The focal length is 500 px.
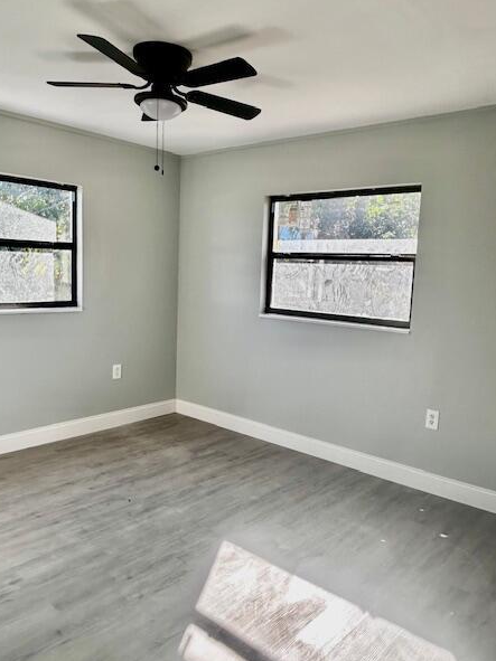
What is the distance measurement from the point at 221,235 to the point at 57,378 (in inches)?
68.8

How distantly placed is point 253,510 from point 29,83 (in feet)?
8.86

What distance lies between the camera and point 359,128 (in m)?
3.35

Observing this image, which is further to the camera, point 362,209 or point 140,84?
point 362,209

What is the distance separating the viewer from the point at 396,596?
2.15 meters

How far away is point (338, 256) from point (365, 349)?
2.29 feet

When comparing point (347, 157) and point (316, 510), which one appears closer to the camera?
point (316, 510)

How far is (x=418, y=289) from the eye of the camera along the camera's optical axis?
10.4 feet

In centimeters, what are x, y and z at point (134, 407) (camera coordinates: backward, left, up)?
(-441, 99, -68)

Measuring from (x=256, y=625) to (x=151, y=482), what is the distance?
4.69 ft

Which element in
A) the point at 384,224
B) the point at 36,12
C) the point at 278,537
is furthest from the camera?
the point at 384,224

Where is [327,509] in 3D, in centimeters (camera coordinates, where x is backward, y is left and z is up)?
(-291, -46, -105)

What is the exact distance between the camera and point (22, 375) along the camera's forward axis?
363 centimetres

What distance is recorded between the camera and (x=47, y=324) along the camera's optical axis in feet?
12.3

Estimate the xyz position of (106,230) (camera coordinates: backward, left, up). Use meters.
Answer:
(-4.00, 1.12, 0.79)

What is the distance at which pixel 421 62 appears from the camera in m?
2.26

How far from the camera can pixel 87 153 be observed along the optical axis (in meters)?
3.82

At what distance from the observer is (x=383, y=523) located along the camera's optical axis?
2756mm

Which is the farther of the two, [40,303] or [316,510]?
[40,303]

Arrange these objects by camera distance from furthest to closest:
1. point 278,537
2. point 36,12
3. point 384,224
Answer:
point 384,224
point 278,537
point 36,12

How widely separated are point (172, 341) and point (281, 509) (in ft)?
7.17

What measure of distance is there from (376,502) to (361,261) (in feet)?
5.23

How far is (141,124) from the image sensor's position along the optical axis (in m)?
3.53
